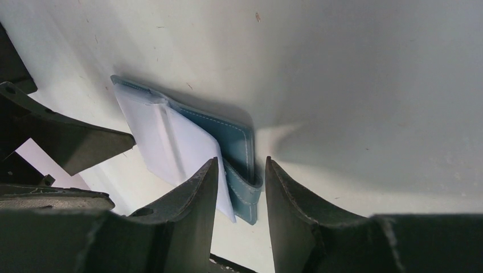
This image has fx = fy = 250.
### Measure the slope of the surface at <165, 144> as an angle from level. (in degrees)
2

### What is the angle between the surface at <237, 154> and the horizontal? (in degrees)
6

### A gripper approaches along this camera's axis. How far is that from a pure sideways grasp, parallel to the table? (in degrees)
38

